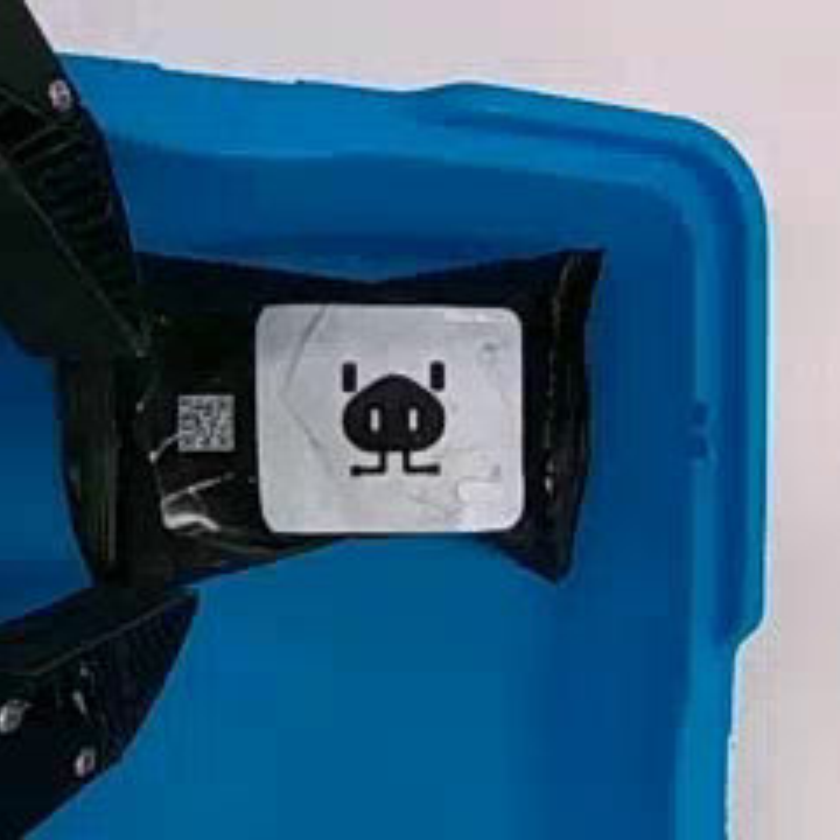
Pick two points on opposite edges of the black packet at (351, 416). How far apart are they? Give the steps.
Physical size ≈ 13.7 cm
Edge pixels: (61, 419), (586, 414)
Size in pixels = √((586 - 61)² + (419 - 414)²) = 525 px
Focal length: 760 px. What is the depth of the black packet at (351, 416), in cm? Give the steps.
Depth = focal length × physical size / size in pixels = 760 × 13.7 / 525 = 19.8 cm
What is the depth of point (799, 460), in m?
0.273
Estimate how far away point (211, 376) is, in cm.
18.6
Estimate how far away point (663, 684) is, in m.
0.192
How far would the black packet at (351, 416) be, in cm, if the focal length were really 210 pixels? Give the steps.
Depth = focal length × physical size / size in pixels = 210 × 13.7 / 525 = 5.5 cm
